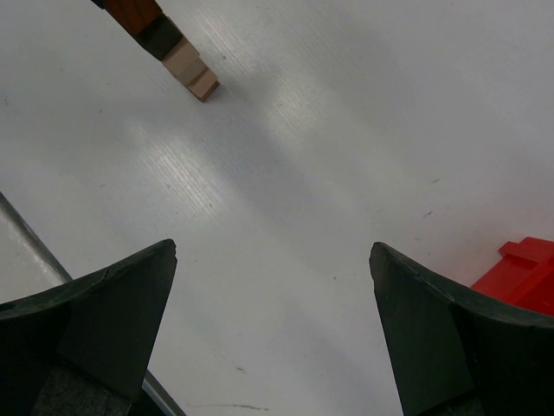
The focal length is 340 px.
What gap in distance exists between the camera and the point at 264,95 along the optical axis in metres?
0.382

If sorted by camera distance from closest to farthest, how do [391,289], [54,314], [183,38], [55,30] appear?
[54,314], [391,289], [183,38], [55,30]

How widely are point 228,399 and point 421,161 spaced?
0.353 metres

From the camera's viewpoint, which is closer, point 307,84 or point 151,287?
point 151,287

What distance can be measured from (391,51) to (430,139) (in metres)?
0.103

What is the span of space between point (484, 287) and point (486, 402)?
0.319 m

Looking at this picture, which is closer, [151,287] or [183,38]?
[151,287]

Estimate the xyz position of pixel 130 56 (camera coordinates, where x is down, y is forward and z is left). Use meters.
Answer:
(-0.176, 0.398, 0.181)

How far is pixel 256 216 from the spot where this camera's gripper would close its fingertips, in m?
0.241

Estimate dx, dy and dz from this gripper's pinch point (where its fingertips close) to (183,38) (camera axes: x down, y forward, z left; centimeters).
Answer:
(-15.8, 13.3, 7.9)

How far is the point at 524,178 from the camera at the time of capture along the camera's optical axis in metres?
0.354

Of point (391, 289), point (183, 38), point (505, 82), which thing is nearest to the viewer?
point (391, 289)

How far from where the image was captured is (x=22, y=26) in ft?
1.351

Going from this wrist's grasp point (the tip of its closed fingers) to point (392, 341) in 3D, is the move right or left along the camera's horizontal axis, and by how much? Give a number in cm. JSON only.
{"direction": "right", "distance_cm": 4.4}

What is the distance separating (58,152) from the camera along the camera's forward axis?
41.4 centimetres

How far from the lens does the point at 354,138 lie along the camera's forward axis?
372 millimetres

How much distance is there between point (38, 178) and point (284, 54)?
1.104ft

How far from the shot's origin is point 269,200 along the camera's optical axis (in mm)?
386

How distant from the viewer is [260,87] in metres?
0.382

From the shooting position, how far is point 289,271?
1.268ft

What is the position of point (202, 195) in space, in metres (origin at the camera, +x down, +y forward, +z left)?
(-0.013, 0.395, 0.095)

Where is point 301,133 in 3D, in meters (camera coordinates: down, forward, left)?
(-0.080, 0.379, -0.020)

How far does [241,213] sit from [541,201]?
321 mm

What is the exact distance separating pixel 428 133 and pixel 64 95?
42.8 cm

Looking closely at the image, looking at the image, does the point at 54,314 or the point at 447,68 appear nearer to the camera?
the point at 54,314

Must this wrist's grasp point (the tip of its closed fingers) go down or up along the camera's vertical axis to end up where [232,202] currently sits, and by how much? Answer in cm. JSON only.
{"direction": "up", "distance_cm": 2.3}

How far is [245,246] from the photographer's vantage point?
39.1cm
